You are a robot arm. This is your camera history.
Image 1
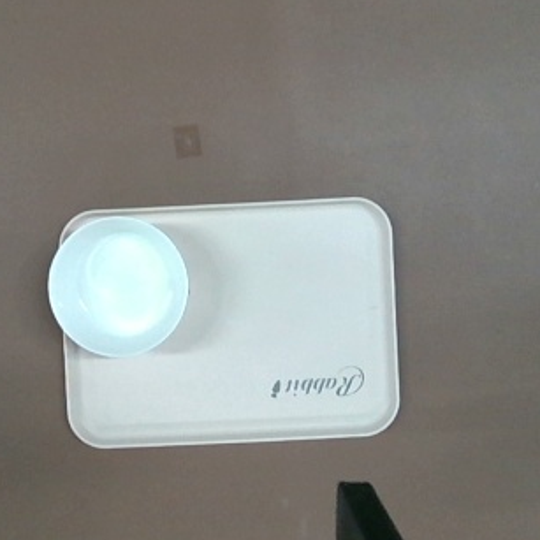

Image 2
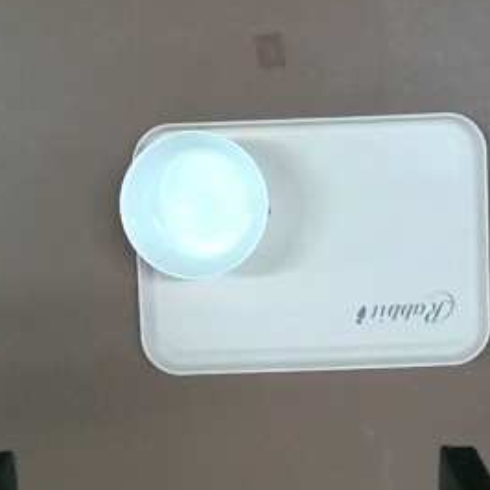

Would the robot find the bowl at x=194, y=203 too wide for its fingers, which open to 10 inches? no
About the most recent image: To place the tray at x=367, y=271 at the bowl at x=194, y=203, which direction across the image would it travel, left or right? left
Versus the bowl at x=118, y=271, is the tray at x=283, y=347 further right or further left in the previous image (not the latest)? right
